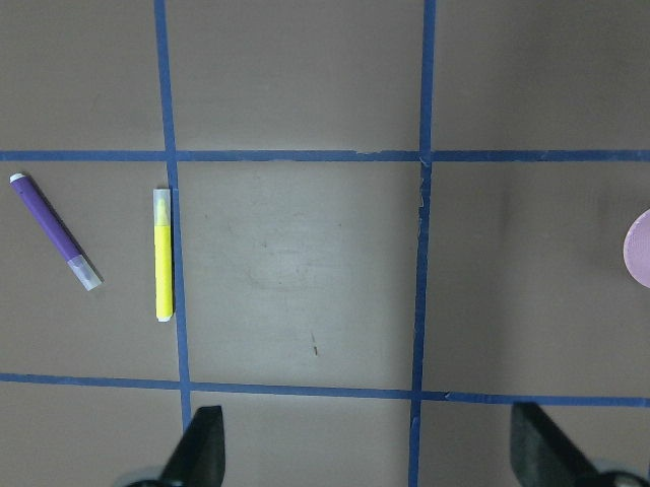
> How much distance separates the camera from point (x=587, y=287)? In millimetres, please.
443 mm
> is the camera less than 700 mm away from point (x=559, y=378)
yes
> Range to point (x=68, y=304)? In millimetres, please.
489 mm
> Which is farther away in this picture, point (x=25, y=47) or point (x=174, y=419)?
point (x=174, y=419)
